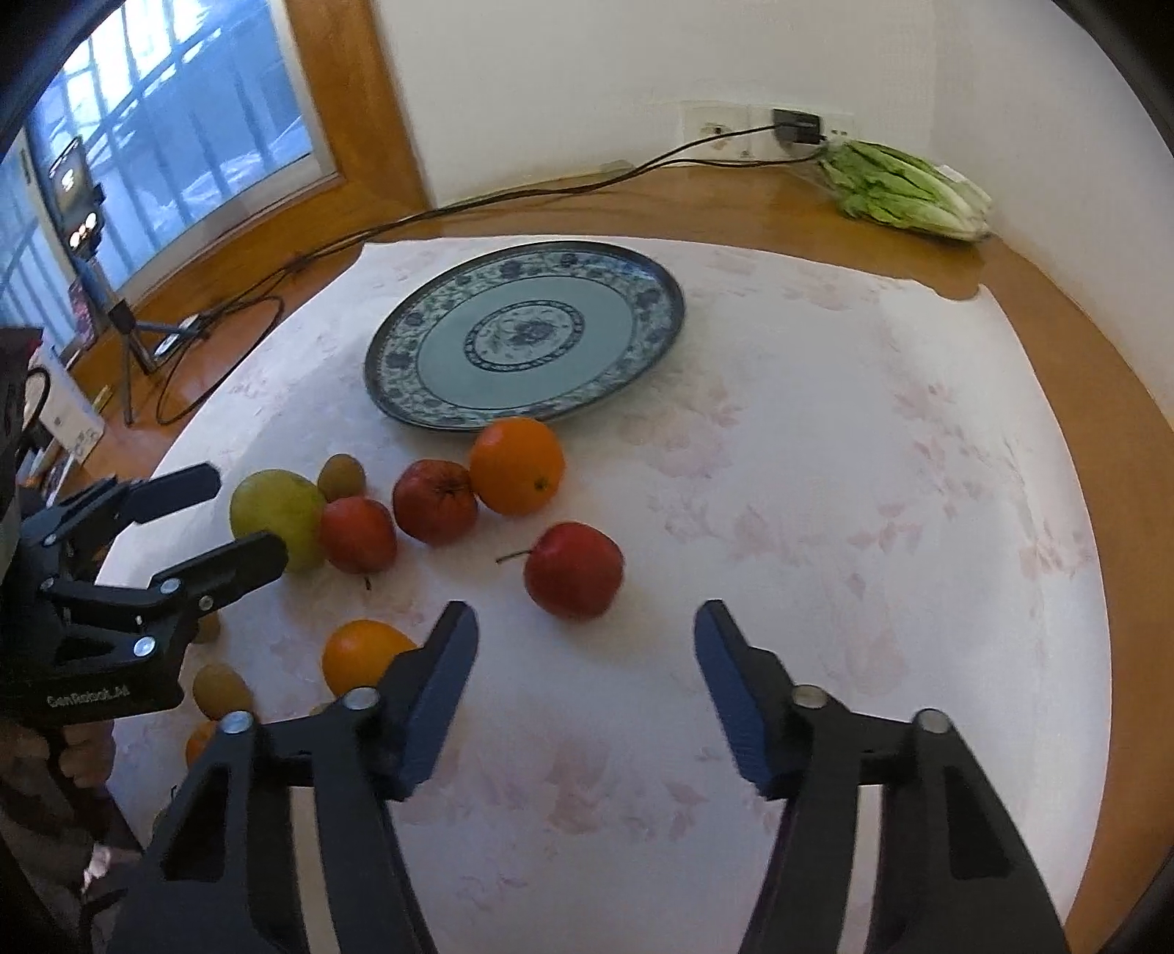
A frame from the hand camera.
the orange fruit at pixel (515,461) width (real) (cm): 3.4
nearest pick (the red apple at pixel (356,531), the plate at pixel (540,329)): red apple
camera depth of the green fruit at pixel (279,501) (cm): 15.0
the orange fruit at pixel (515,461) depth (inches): 6.0
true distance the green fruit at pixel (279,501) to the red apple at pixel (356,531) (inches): 1.6
